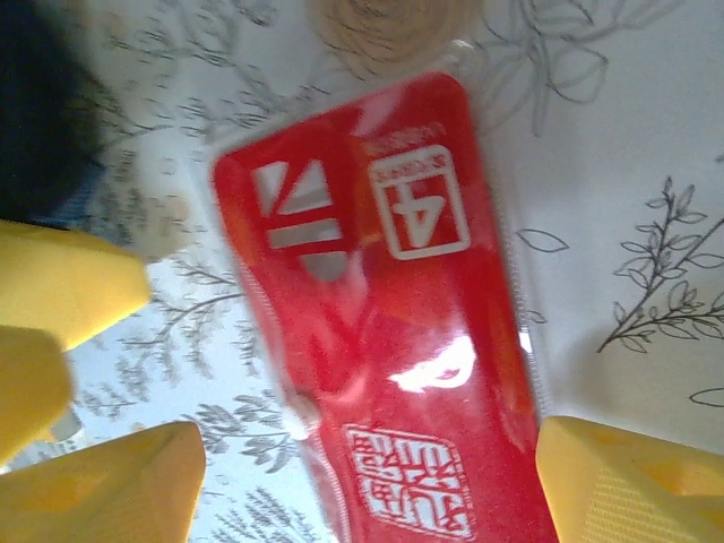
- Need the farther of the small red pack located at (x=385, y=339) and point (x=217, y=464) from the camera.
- Point (x=217, y=464)
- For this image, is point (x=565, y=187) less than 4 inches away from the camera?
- Yes
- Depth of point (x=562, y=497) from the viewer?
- 3.3 inches
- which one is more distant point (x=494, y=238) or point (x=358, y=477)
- Point (x=358, y=477)
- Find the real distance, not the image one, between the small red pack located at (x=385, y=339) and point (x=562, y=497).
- 2.0 inches
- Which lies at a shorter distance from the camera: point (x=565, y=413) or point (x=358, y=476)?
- Point (x=565, y=413)
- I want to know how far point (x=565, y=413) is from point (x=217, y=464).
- 6.2 inches
